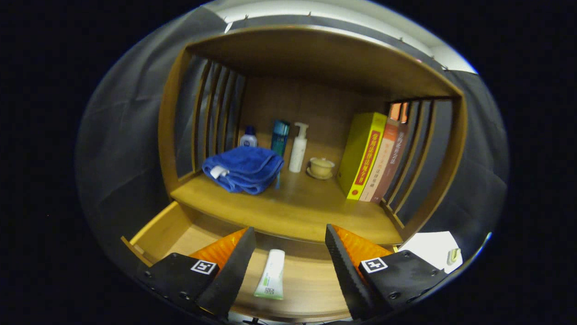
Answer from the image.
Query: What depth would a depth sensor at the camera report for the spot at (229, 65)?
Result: About 357 mm.
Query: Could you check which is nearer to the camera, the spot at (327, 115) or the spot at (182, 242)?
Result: The spot at (182, 242).
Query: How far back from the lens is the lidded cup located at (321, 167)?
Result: About 496 mm.
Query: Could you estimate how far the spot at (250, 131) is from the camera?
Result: About 561 mm.
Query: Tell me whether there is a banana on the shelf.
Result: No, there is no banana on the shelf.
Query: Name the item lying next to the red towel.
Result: The towel is blue, not red; a bottle stands by it.
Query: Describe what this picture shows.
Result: A gripper with orange-and-black fingers reaches toward a wooden cabinet holding a cloth, bottles, a small cup and books, with a tube in an open drawer below.
